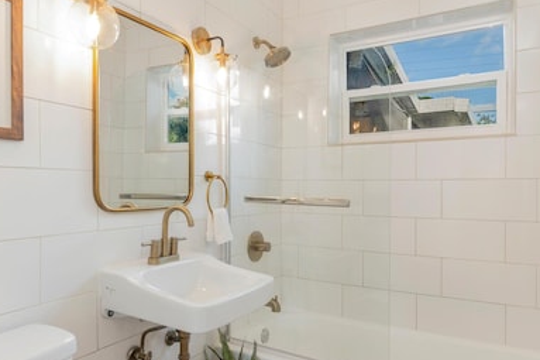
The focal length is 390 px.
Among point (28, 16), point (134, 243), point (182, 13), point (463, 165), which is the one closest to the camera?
point (28, 16)

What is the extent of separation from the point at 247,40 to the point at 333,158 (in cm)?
83

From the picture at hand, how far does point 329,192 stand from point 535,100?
1.09m

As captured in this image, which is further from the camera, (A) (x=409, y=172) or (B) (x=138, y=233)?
(A) (x=409, y=172)

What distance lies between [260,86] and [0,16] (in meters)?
1.40

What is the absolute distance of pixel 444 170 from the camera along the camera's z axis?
7.10ft

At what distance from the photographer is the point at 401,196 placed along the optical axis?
7.43 ft

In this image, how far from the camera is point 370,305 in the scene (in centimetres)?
204

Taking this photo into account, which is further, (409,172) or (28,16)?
(409,172)

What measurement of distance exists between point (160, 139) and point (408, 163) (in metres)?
1.39

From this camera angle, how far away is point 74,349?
3.23 ft

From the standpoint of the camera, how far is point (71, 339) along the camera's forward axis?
3.25 ft

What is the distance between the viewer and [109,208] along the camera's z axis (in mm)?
1359

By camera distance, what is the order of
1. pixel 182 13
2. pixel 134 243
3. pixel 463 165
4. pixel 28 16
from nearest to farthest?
pixel 28 16 → pixel 134 243 → pixel 182 13 → pixel 463 165

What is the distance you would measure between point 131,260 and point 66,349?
50 cm

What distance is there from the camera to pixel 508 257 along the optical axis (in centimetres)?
203

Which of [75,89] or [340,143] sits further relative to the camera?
[340,143]

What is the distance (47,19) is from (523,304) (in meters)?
2.40

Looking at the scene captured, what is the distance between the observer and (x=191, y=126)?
1778 millimetres

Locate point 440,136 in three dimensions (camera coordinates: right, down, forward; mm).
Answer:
(925, -234, 2192)

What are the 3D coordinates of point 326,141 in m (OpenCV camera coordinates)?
(0.31, -0.21, 2.25)

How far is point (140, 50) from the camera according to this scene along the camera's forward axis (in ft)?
5.05

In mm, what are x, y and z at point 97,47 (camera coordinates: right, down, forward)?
(-576, -439, 1288)
